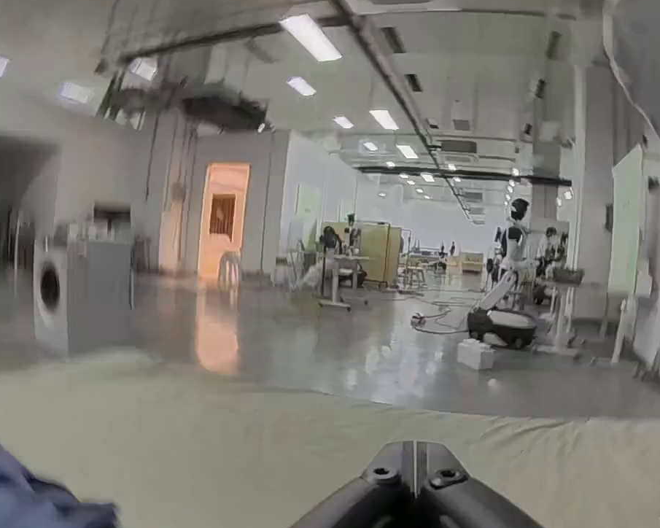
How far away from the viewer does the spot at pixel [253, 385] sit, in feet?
4.1 ft
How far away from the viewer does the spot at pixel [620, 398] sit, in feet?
7.6 ft
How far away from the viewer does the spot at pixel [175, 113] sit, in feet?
26.4 ft
